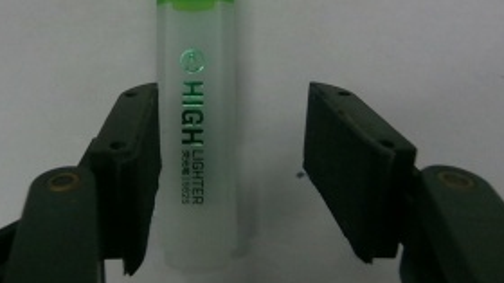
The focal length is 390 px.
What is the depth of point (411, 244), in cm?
6.9
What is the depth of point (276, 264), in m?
0.133
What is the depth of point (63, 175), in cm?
7.0
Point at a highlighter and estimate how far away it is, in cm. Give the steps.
Position in the image: (195, 78)
Edge pixels: (157, 71), (234, 71)
Size in the image = 234 − 157 = 77 px
Physical size ≈ 2.5 cm
Depth = focal length × physical size ÷ size in the image = 390 × 2.5 ÷ 77 = 12.7 cm
